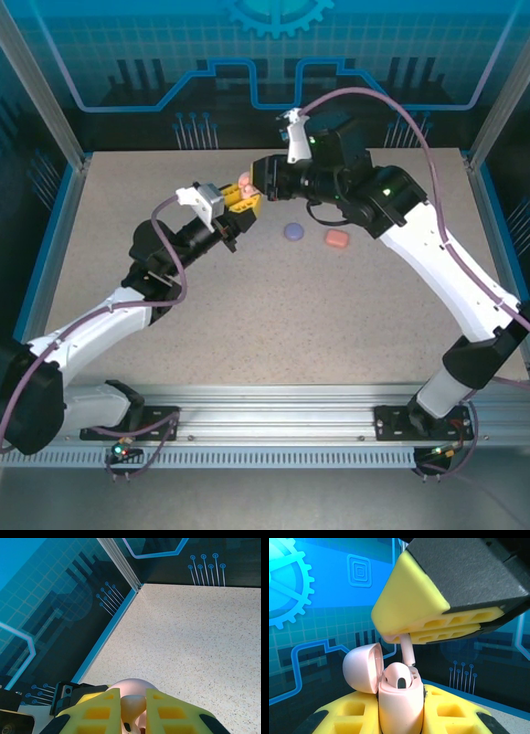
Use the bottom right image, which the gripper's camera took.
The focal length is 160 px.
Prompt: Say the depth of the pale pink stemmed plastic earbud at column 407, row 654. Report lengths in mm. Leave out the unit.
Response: 89

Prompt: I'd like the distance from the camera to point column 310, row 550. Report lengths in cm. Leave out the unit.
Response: 48.0

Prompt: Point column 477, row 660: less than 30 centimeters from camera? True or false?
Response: false

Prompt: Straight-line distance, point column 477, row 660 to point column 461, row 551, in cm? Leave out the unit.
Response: 71.1

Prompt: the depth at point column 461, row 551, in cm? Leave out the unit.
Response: 6.7

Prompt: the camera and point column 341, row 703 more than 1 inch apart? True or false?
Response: true

